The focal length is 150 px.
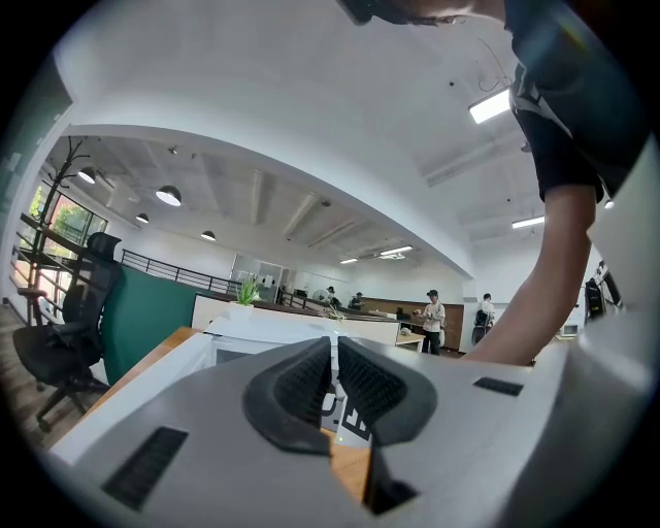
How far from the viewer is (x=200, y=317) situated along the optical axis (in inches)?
28.44

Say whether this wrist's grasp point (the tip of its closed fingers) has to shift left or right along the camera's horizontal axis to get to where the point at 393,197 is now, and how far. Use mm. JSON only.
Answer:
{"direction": "right", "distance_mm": 788}

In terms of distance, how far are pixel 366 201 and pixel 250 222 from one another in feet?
17.14

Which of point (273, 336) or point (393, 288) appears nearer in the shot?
point (273, 336)

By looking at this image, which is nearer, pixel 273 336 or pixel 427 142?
pixel 273 336

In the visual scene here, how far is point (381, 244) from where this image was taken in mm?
5231

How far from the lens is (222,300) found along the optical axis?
31.77 inches

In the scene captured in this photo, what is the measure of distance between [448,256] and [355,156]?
2311 millimetres

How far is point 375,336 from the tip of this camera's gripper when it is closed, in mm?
1460

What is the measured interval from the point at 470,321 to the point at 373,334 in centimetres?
393.6

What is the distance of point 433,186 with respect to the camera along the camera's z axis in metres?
2.37

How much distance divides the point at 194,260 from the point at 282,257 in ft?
10.74

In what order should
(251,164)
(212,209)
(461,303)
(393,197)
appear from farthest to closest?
(212,209)
(461,303)
(393,197)
(251,164)

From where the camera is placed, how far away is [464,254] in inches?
118.22

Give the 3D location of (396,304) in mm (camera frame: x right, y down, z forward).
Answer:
(2306, 1445, 5115)

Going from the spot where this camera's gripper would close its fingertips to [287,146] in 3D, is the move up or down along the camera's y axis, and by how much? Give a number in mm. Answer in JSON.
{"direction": "up", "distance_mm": 1109}

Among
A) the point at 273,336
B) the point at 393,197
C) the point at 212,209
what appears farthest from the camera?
the point at 212,209

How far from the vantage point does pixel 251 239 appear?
5.27 metres

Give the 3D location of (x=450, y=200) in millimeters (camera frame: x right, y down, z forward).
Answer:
(2568, -1358, 2731)

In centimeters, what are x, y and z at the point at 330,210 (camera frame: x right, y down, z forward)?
(-0.4, -146.0, 416.9)

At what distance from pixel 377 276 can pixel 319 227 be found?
9.828 ft

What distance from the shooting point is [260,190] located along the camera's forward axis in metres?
3.68

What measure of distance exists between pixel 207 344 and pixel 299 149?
1.59 metres

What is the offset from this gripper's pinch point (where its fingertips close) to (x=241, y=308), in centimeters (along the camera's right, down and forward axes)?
(-23.9, 6.5, 25.5)

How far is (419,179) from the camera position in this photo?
88.75 inches

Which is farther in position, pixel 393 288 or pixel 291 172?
pixel 393 288

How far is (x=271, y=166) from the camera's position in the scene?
3.907 ft
